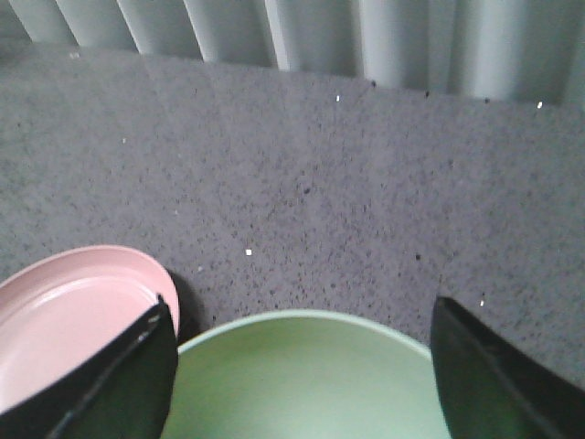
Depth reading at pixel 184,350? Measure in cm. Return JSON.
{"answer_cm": 22.0}
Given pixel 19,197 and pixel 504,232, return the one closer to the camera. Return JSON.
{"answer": "pixel 504,232"}
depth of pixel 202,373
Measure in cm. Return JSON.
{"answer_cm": 22.9}
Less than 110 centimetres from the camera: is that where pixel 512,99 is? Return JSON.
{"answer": true}
